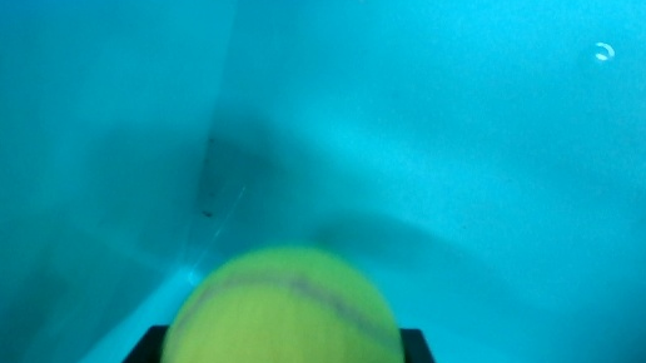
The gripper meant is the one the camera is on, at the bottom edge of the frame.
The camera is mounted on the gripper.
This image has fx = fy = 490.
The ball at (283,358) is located 3.1 cm from the end effector's fingertips.
